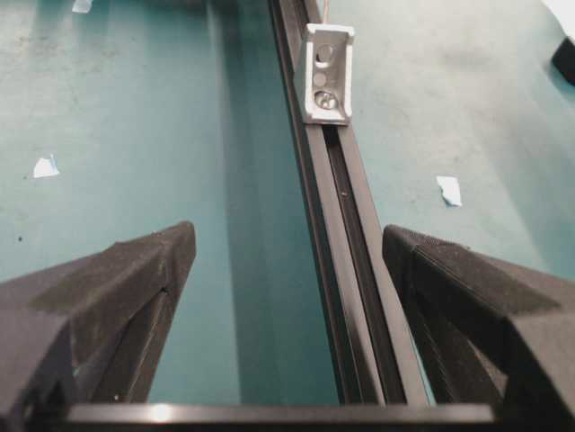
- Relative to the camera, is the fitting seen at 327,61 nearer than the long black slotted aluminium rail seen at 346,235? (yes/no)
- No
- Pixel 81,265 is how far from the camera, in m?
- 0.117 m
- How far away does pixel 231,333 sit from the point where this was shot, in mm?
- 200 mm
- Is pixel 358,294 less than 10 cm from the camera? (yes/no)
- No
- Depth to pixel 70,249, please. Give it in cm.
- 21.0 cm
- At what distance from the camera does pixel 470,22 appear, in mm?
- 376 mm
